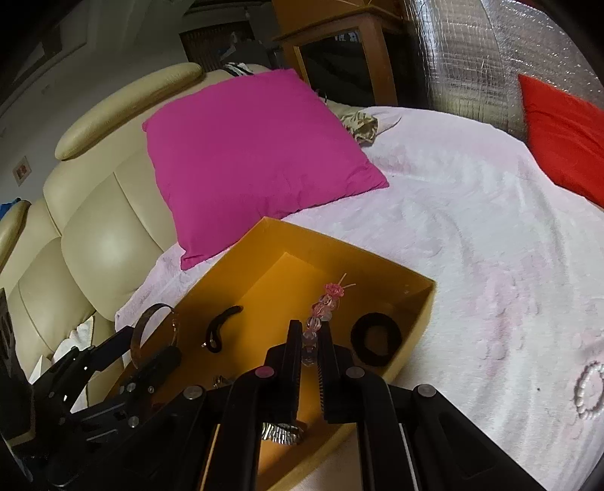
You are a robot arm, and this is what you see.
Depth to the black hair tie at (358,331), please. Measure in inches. approximately 7.6 inches
